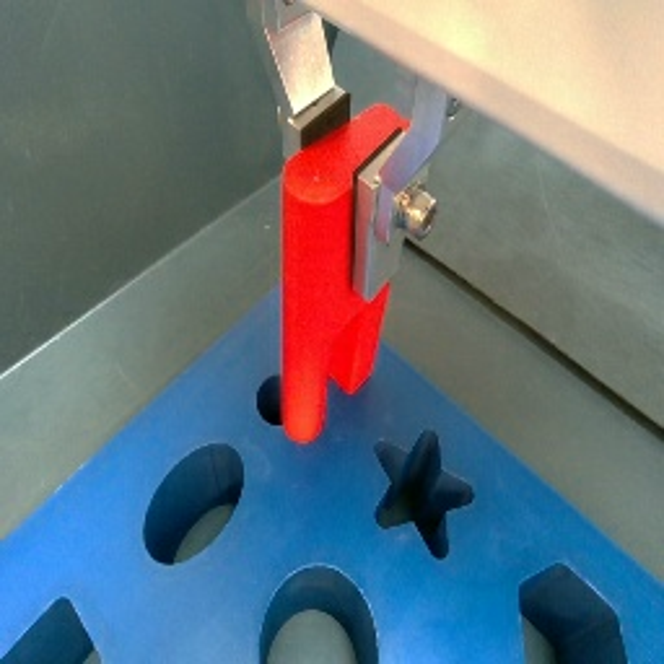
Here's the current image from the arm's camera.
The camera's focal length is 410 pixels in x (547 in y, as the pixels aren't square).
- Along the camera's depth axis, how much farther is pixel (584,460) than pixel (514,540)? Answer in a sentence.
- Pixel (584,460) is farther by 7.9 centimeters.
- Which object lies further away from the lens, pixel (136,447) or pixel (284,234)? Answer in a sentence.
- Pixel (136,447) is the farther one.
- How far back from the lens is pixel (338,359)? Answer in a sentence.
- It's roughly 19.1 centimeters from the lens.
